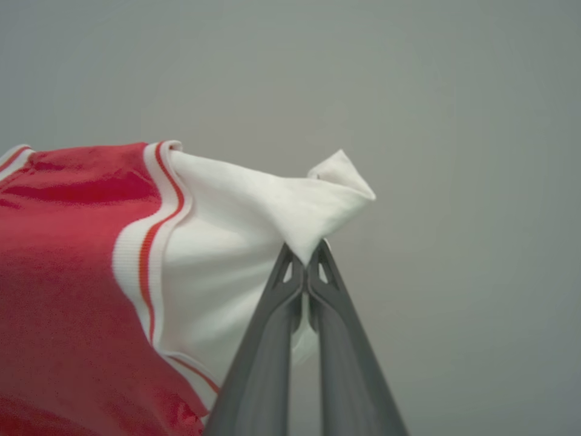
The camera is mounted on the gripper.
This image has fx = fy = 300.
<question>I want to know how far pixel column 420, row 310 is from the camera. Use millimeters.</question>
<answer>364 mm.</answer>
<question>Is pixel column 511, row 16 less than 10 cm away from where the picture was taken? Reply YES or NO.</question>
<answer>NO.</answer>
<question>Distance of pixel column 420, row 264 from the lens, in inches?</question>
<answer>13.9 in.</answer>
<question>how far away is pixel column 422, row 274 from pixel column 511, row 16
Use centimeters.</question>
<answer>28.7 cm.</answer>
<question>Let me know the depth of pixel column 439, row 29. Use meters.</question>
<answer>0.291 m.</answer>
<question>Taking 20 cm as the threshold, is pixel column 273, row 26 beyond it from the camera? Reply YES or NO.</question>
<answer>YES.</answer>
